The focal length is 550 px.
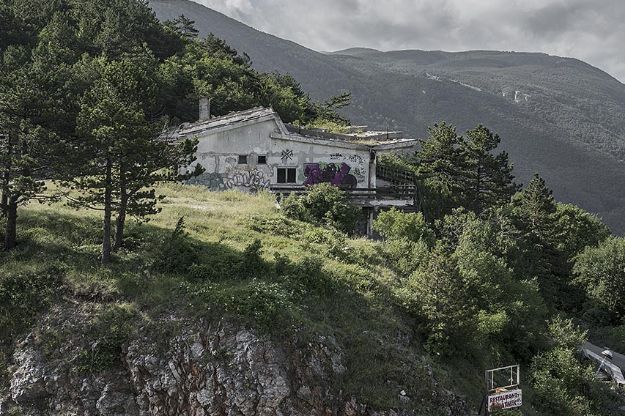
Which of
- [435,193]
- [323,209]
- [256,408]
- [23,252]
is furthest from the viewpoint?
[435,193]

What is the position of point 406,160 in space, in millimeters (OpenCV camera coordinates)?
(9159, -4606, 52510)

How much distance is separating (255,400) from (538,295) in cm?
1939

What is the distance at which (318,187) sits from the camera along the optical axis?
32126 mm

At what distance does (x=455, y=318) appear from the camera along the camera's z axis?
18850 millimetres

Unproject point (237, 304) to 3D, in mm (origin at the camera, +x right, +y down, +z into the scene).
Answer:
(-2245, 2887, 16795)

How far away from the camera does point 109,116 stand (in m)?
19.1

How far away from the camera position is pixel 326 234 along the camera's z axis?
1059 inches

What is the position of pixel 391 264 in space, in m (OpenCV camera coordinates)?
(3.66, 2.57, 25.06)

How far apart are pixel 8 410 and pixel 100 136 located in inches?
345

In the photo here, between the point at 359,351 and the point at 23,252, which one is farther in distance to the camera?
the point at 23,252

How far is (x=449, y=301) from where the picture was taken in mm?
19053

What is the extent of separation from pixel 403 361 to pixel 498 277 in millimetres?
11141

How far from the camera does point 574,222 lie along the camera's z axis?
65.3 metres

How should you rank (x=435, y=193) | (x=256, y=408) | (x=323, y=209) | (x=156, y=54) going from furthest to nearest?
(x=156, y=54) → (x=435, y=193) → (x=323, y=209) → (x=256, y=408)

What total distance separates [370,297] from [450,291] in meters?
2.91

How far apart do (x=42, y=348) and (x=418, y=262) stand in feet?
48.9

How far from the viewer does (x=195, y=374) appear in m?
16.0

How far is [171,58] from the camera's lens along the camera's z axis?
62367 millimetres

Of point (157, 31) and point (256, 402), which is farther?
point (157, 31)

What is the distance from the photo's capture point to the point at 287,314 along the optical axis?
16749 mm

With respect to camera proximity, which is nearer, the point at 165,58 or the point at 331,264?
the point at 331,264

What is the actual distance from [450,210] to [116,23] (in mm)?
38404
